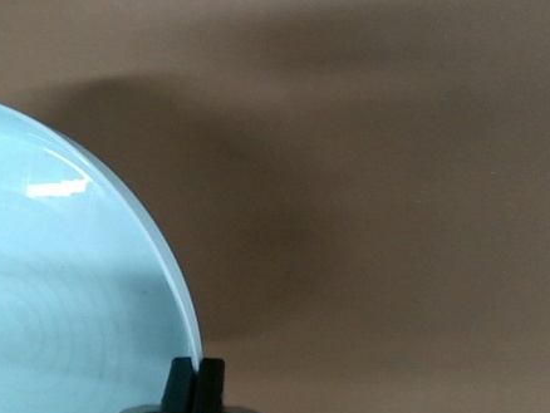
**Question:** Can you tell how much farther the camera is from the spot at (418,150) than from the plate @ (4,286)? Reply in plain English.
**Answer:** The front-to-back separation from the plate @ (4,286) back to the spot at (418,150) is 10.6 cm.

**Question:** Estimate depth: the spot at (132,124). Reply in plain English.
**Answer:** From the viewpoint of this photo, the spot at (132,124) is 28.7 cm away.

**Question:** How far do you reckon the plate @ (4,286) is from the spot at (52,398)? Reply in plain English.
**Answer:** From the plate @ (4,286) to the spot at (52,398) it is 5.0 cm.

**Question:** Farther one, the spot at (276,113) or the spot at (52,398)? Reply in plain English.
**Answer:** Depth comparison of the spot at (276,113) and the spot at (52,398): the farther is the spot at (276,113).

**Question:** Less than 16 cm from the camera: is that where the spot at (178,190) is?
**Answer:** No.

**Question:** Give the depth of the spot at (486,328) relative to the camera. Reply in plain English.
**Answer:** In this image, the depth of the spot at (486,328) is roughly 34.1 cm.

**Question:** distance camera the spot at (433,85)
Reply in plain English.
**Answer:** The estimated depth of the spot at (433,85) from the camera is 27.3 cm.

